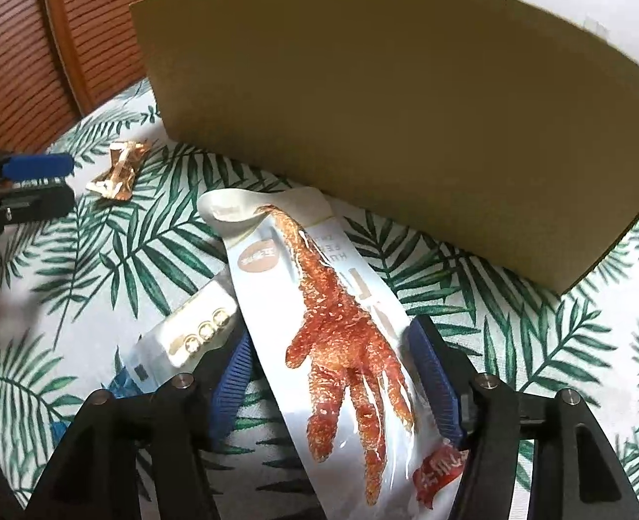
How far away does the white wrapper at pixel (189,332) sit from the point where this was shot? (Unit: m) Close to 0.115 meters.
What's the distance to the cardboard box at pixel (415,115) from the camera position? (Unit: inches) I'd say 4.2 inches.
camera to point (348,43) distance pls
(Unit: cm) Estimated at 9.4 centimeters.
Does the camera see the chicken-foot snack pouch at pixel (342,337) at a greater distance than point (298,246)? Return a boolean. false
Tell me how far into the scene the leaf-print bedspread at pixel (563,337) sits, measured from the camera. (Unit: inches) Roughly 4.6 inches from the viewpoint.
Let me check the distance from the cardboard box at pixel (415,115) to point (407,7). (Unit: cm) About 4.4 centimeters apart.
